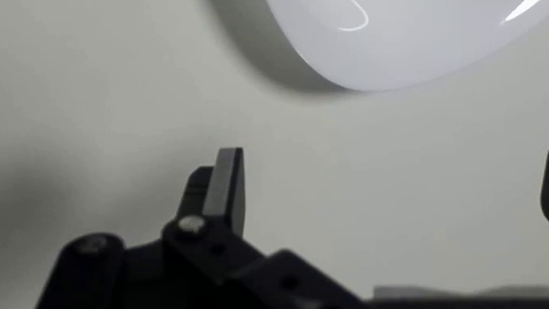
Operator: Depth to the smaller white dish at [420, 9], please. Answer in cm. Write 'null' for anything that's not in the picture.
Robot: 27.7 centimeters or so.
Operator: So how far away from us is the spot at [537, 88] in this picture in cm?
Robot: 36.5 centimeters, roughly.
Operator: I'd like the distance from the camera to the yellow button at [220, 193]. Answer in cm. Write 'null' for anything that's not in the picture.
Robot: null
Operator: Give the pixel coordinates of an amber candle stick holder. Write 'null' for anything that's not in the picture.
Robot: null
